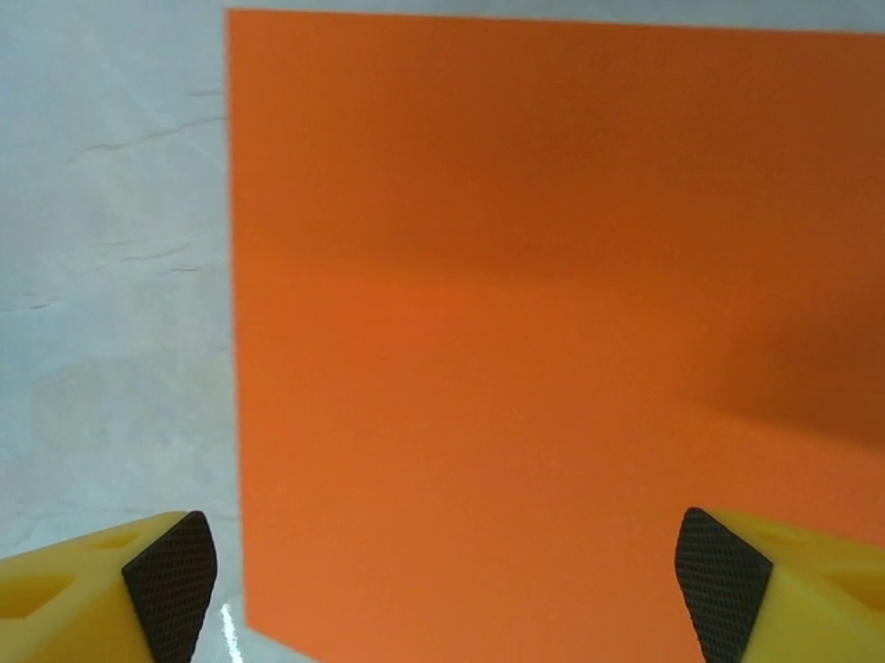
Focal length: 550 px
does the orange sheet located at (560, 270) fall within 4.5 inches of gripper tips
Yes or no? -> yes
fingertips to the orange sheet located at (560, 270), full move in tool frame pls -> right: 1.0 inches / up: 1.3 inches / forward: 1.6 inches
